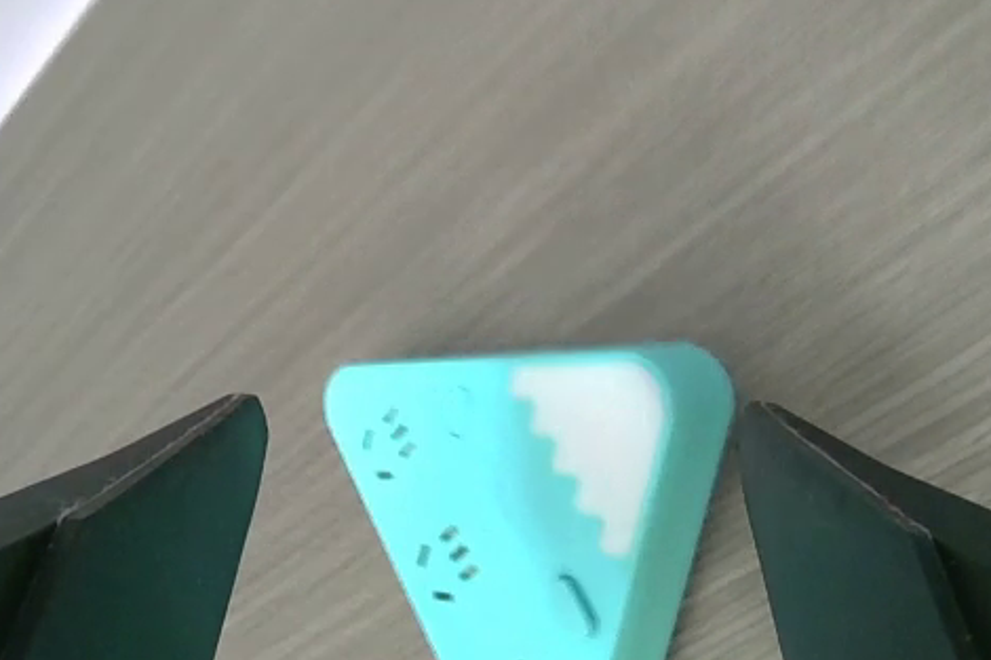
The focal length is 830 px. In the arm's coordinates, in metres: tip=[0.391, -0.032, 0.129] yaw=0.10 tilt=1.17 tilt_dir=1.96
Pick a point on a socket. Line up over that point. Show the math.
Socket: pixel (534, 488)
Spot straight below the gripper: (635, 442)
Error right in the image ≈ -0.031 m
Error up in the image ≈ -0.011 m
Image right, in the arm's axes = (cos(yaw), sin(yaw)) = (cos(0.10), sin(0.10)) = (0.995, 0.100)
Image up, in the arm's axes = (-sin(yaw), cos(yaw)) = (-0.100, 0.995)
Move = error right · image right + error up · image up = -0.031 · (0.995, 0.100) + (-0.011) · (-0.100, 0.995) = (-0.030, -0.014) m
Target = tip + move = (0.391, -0.032) + (-0.030, -0.014) = (0.361, -0.046) m
Length of the move = √((-0.030)² + (-0.014)²) = 0.033 m
Lined up already (within 0.02 m)? 0.033 ≥ 0.02, so no
